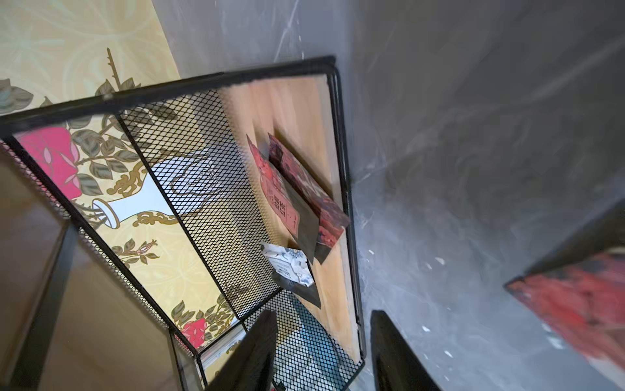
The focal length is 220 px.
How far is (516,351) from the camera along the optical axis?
0.106 metres

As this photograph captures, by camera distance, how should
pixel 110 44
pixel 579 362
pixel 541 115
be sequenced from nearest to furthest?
pixel 541 115
pixel 579 362
pixel 110 44

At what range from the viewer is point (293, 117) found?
140 millimetres

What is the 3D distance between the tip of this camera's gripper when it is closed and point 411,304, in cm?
8.5

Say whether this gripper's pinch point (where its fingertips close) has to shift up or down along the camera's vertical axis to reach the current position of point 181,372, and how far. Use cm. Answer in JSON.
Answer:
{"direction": "down", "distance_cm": 11.4}

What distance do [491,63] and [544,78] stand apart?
0.014 meters

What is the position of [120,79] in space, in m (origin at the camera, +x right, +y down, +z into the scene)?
(-0.312, -0.171, 0.345)

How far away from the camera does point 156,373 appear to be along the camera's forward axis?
184 mm

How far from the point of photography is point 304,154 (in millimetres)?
147

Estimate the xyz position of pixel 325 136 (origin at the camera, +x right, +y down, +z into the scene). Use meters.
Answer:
(0.004, -0.032, 0.126)

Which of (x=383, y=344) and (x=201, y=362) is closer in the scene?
(x=383, y=344)

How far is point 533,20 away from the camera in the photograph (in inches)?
2.32

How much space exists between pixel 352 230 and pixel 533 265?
0.321 feet

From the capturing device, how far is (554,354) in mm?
93

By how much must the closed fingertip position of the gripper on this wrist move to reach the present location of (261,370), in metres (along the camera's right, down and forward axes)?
(-0.020, 0.004, -0.022)

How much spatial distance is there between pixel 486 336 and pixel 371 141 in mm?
113

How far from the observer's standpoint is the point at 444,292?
0.407 ft

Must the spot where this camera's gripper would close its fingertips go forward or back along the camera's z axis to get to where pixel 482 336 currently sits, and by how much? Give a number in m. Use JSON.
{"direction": "forward", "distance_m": 0.022}

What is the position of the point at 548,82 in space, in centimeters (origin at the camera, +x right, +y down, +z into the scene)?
(6.4, -3.0, 6.2)

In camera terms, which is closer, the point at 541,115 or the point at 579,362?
the point at 541,115

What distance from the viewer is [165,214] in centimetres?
47.0

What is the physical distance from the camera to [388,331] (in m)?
0.079

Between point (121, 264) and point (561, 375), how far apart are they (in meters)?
0.302

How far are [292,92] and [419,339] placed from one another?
0.181 m

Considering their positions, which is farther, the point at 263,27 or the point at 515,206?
the point at 263,27

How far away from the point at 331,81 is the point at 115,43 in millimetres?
406

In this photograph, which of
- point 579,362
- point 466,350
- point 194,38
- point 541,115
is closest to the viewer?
point 541,115
